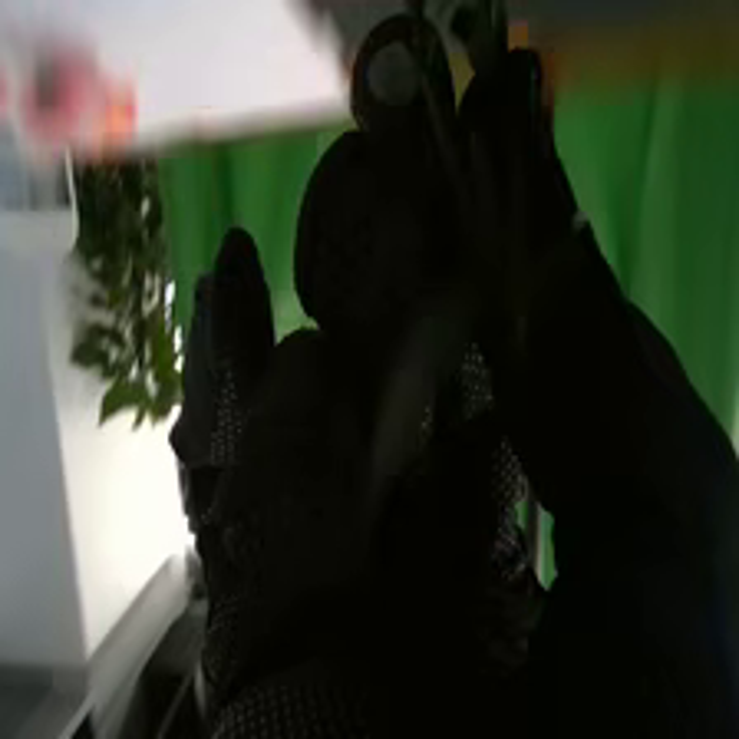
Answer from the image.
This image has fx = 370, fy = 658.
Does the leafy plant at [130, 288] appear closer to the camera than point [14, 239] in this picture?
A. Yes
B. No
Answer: B
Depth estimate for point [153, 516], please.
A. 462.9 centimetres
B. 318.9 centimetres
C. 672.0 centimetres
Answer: B
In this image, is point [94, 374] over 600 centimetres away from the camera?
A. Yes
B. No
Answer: B
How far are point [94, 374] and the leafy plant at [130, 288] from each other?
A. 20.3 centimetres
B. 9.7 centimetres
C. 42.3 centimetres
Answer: C
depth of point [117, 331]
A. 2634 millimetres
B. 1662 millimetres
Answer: A
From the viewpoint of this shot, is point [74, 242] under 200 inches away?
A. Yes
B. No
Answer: A
